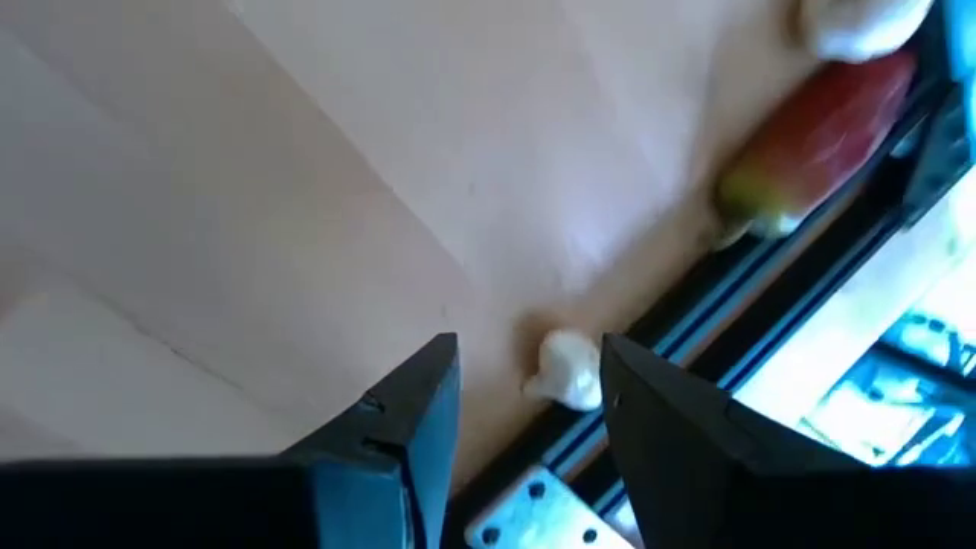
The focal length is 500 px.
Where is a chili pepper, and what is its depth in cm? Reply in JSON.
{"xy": [818, 130], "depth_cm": 23.0}
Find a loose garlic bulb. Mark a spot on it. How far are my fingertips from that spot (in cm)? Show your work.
Where the fingertips would meet: at (535, 357), depth ≈ 10.9 cm
Loose garlic bulb: at (568, 371), depth ≈ 22.6 cm
Forward = object depth − fingertip depth = 22.6 − 10.9 = 11.7 cm
Right of the fingertips ≈ 2.6 cm
Down from the fingertips ≈ 2.6 cm
Distance = √(forward² + right² + down²) = √(11.7² + 2.6² + 2.6²) = 12.3 cm
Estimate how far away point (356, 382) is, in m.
0.208
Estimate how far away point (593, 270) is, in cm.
23.6
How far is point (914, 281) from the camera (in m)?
0.327
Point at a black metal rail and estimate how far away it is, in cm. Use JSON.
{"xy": [717, 330], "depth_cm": 26.2}
